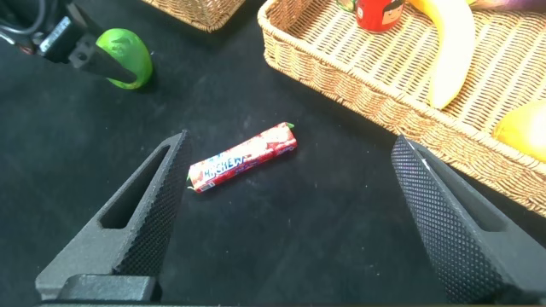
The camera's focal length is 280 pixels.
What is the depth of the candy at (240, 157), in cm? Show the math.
Physical span ≈ 12.6 cm
Edges: (191, 181), (292, 133)
Span in pixels = √((292 - 191)² + (181 - 133)²) = 112 px
Distance from the camera = focal length · physical span / span in pixels = 280 · 12.6 / 112 = 31.5 cm
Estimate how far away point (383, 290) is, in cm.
27.0
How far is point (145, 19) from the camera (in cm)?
43.5
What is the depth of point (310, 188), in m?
0.313
